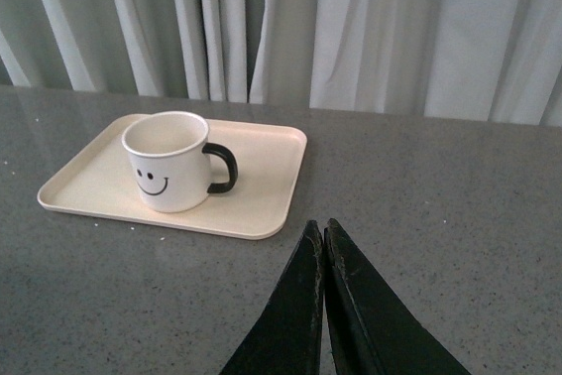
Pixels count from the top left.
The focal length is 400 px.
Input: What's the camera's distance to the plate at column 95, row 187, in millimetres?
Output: 494mm
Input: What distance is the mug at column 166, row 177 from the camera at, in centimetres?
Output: 41.5cm
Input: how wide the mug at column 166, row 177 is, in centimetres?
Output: 9.7cm
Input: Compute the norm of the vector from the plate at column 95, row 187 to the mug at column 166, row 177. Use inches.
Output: 5.5in
